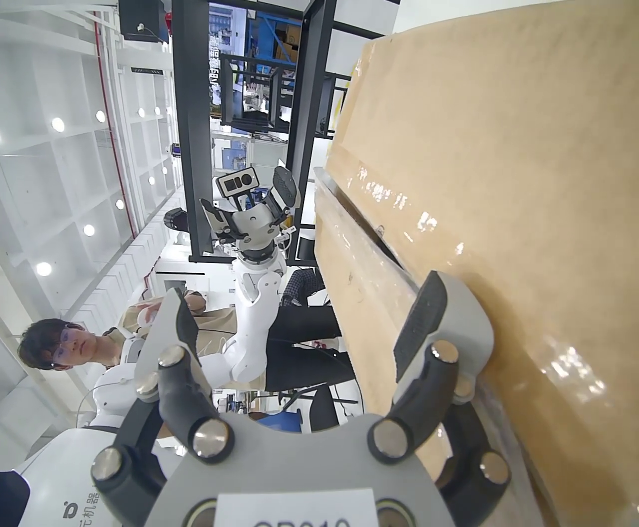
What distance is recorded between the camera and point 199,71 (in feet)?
2.182

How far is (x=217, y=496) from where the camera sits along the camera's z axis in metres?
0.048

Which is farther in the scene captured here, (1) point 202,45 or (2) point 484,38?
(1) point 202,45

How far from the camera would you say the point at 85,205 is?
3945 millimetres

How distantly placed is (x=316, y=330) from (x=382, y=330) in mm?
962

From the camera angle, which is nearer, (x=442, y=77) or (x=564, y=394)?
(x=564, y=394)

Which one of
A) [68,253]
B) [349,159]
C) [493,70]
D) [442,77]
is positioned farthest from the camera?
[68,253]

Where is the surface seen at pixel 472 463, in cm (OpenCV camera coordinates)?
(4.5, 5.3, 6.3)

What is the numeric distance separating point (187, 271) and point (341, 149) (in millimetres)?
5439

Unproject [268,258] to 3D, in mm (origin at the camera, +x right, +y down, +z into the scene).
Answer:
(-72, -13, 434)

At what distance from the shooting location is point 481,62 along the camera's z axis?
100 mm

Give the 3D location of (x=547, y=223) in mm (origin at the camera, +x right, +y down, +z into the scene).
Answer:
(81, -15, 75)

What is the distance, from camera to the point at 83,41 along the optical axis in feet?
10.827

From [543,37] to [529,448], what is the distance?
0.145 m

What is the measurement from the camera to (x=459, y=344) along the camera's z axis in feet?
0.246

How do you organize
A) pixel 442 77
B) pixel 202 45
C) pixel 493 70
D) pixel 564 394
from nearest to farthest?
pixel 564 394 → pixel 493 70 → pixel 442 77 → pixel 202 45

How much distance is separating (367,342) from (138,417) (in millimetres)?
161

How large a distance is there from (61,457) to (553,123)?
631 millimetres

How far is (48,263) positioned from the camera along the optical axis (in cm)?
337.9

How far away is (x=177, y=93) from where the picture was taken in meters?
0.574

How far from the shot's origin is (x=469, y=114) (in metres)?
0.104

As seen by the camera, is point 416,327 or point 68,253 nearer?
point 416,327

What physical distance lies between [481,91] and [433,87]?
3.7cm
